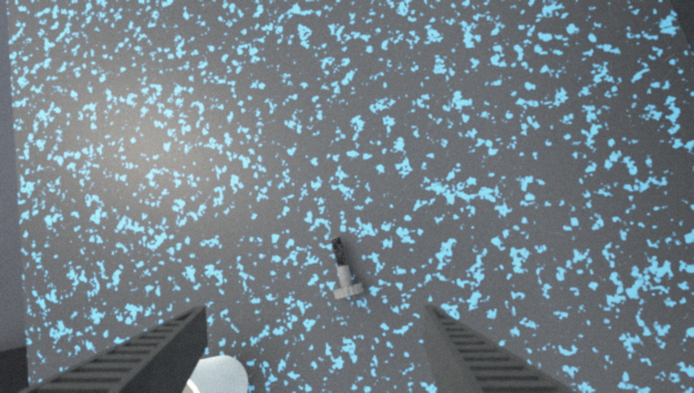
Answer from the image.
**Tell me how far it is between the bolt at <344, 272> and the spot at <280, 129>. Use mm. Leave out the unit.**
147

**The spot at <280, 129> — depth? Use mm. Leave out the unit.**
379

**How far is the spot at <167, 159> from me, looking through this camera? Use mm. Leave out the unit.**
400

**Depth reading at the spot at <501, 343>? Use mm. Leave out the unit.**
314

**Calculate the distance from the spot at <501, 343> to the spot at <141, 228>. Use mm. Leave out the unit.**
341

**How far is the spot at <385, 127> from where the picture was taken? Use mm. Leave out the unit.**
359

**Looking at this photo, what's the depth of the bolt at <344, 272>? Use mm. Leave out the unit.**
330

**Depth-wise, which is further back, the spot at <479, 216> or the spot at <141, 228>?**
spot at <141, 228>

